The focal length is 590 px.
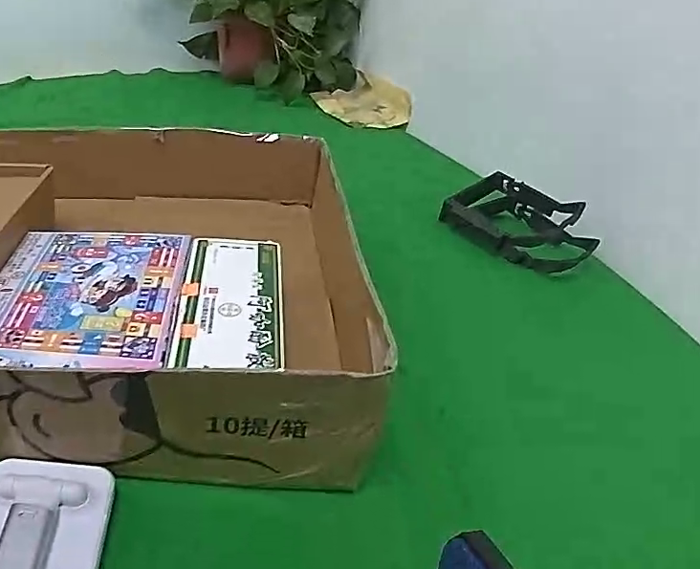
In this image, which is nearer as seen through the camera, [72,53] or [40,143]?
[40,143]

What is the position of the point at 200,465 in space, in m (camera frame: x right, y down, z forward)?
(-0.067, 0.083, 0.256)

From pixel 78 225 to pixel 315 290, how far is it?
0.211 metres

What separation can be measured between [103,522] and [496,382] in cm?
26.6

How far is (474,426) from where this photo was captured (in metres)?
0.345

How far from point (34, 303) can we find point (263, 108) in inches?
27.83

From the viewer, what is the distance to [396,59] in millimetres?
947

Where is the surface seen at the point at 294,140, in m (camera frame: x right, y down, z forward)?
(-0.046, -0.130, 0.519)

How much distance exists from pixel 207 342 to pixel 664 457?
31.0 centimetres

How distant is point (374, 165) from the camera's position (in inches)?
29.44

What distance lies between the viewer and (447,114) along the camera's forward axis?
0.846 metres

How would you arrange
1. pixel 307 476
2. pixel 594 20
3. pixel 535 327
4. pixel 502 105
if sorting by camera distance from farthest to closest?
1. pixel 502 105
2. pixel 594 20
3. pixel 535 327
4. pixel 307 476

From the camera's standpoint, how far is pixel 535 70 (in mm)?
669

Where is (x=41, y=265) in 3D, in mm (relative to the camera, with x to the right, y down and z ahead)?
(-195, -16, 340)

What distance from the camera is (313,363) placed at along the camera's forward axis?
0.347 metres

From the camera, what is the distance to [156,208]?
502 millimetres

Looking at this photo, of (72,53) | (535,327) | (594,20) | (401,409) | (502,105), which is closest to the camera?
(401,409)

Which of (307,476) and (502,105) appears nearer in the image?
(307,476)

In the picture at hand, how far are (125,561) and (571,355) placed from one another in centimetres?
35.2

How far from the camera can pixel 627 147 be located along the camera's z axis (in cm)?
56.4

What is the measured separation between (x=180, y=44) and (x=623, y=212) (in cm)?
96.4

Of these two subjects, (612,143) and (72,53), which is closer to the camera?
(612,143)

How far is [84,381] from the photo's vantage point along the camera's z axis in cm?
22.2
